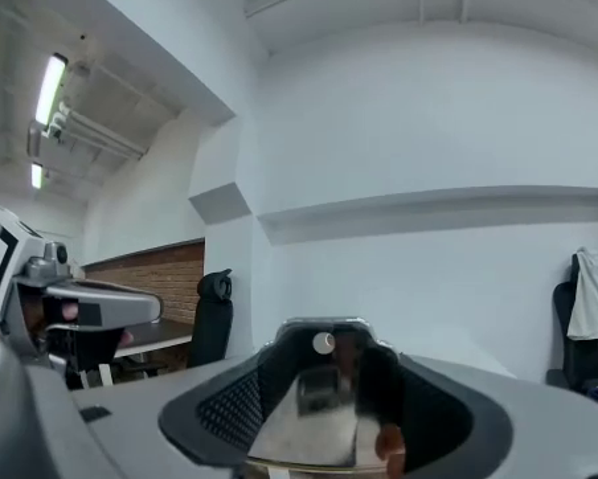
Question: is the camera less than 70 cm away from the point at (155,244)
Return a boolean.
Answer: false

Question: From this vantage point, how far off is the point at (270,290)? (Unit: centimetres)
Answer: roughly 115.4 cm

Question: Which of the point at (211,167) and the point at (454,121) is at the greater distance from the camera?
Answer: the point at (211,167)

